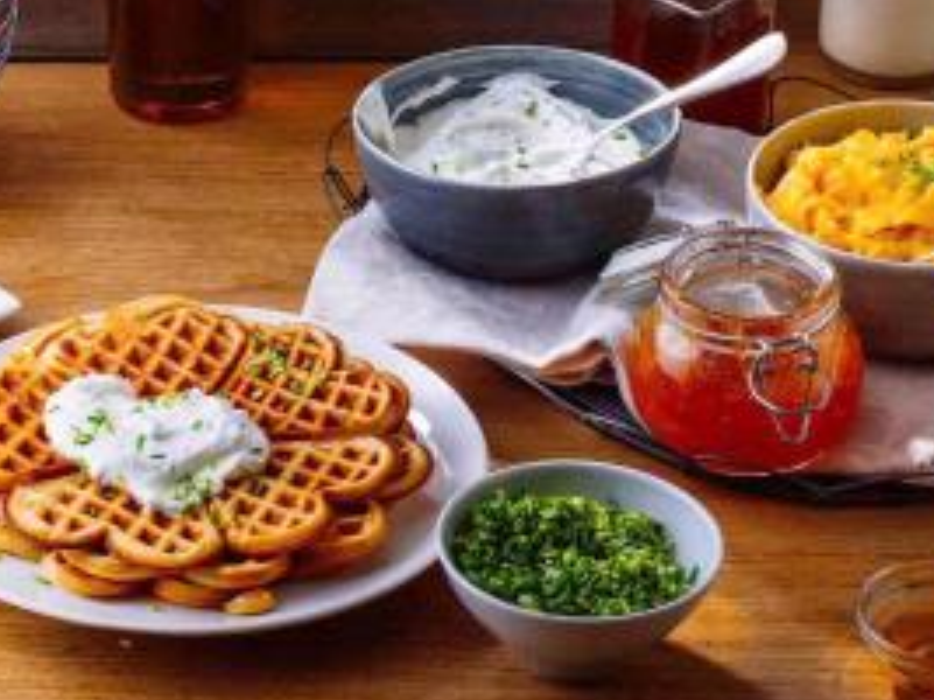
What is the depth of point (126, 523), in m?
1.515
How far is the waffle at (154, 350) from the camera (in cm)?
166.9
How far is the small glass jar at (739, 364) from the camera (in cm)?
161.7
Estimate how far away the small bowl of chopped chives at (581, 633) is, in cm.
148.8
